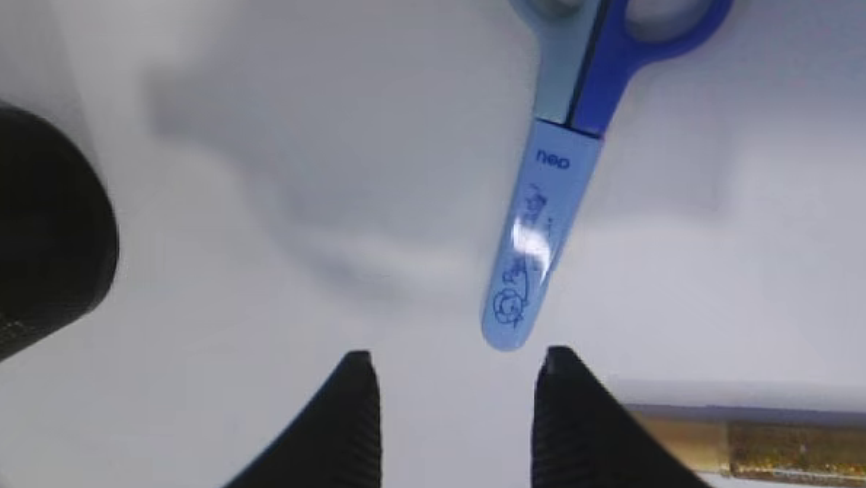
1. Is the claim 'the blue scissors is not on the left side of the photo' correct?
Yes.
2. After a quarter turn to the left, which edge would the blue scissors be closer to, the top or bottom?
Top.
